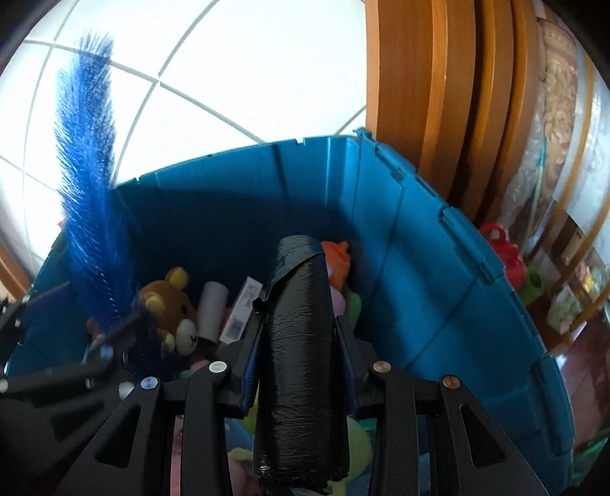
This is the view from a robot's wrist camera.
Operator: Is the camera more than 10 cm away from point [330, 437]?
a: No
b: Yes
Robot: a: No
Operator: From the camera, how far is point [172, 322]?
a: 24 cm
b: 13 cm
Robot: a: 24 cm
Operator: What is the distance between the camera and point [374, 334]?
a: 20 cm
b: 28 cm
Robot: b: 28 cm
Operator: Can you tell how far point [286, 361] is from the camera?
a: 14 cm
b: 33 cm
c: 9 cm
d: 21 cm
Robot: c: 9 cm
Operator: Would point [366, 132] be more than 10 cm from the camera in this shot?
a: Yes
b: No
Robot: a: Yes
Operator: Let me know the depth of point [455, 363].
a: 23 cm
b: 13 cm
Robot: b: 13 cm
